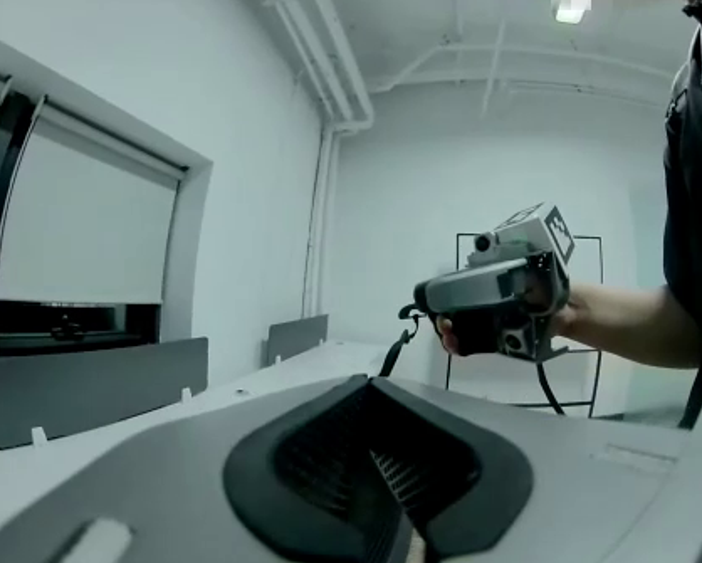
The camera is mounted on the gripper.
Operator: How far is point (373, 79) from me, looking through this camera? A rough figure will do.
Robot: Point (373, 79) sits about 1.9 m away.
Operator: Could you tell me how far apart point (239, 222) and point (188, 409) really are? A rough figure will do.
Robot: It comes to 0.9 m.
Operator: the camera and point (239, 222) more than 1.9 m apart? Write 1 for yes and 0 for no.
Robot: 0
